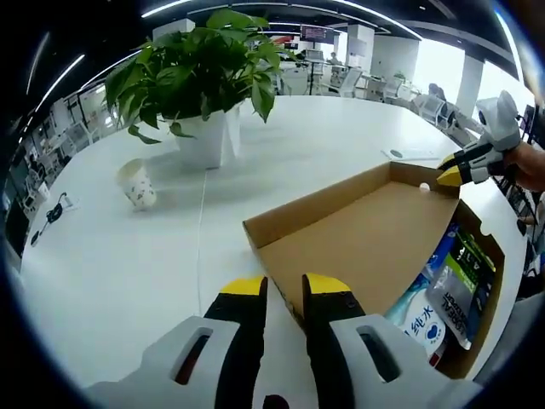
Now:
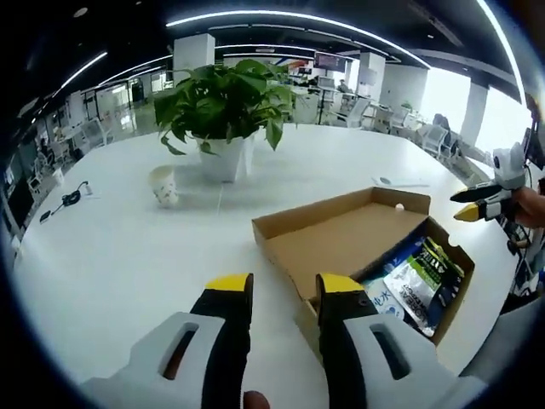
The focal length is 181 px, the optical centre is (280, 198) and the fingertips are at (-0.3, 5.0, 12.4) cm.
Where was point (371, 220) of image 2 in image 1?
[396, 206]
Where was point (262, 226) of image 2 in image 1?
[255, 229]
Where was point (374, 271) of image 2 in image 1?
[414, 281]
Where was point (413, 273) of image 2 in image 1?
[452, 277]
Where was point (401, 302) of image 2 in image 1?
[443, 316]
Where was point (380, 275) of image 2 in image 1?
[420, 285]
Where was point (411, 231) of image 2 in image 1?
[448, 221]
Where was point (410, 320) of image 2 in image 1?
[450, 335]
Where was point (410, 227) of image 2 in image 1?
[446, 216]
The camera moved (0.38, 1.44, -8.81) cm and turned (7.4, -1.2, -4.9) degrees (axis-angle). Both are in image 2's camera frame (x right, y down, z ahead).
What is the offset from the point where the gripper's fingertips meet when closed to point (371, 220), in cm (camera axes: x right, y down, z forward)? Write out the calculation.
Match in image 1: (396, 206)
Lens distortion: too large to triangulate
Estimated depth ≈ 30.7 cm
Right of the camera ≈ 17.1 cm
Down from the camera ≈ 4.1 cm
Offset = (right, down, depth) − fingertips = (17.1, 4.1, 30.7) − (-0.3, 5.0, 12.4) = (17.4, -0.9, 18.3) cm
Would the fingertips close on that exact spot? no
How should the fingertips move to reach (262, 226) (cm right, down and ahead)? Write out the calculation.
Match in image 1: (255, 229)
Lens distortion: small
Without the rotation = (255, 229) rotated by (-7.4, 1.2, 4.9) degrees = (255, 251)
Parallax in y = 251 − 226 = 25 px
Pixels from centre = 251 − 198 = 53 px
Depth = (focal length × move down − pixels from centre × move ahead) / parallax = (181 × 1.44 − 53 × (-8.81)) / 25 = (260.64 − (-466.93)) / 25 = 727.57 / 25 = 29.1 cm
Right of the camera = (x − centre x) × depth / focal length = (262 − 280) × 29.1 / 181 = -2.9 cm
Down from the camera = (y − centre y) × depth / focal length = (226 − 198) × 29.1 / 181 = 4.5 cm
Offset = (right, down, depth) − fingertips = (-2.9, 4.5, 29.1) − (-0.3, 5.0, 12.4) = (-2.6, -0.5, 16.7) cm
Would the fingertips close on that exact spot? no
